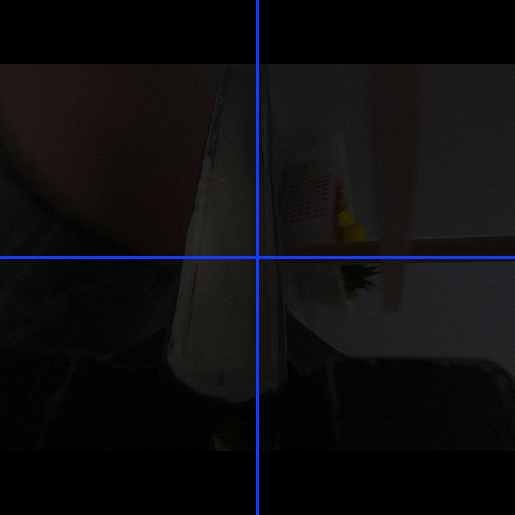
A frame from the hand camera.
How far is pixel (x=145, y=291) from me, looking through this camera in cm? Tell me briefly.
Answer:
25.9 cm from the camera.
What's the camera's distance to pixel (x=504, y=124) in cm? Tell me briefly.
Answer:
About 52.7 cm from the camera.
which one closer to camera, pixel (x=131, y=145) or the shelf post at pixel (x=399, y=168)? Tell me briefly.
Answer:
The shelf post at pixel (x=399, y=168) sits closer.
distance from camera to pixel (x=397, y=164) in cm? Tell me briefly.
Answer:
It's 14.1 cm away.
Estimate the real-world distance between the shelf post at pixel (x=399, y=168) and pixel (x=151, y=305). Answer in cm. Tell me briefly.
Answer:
My estimate is 21.1 cm.
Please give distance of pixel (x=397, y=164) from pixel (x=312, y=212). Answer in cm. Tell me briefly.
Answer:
Best guess: 37.6 cm.
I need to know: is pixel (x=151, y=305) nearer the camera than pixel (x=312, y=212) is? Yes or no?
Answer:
yes
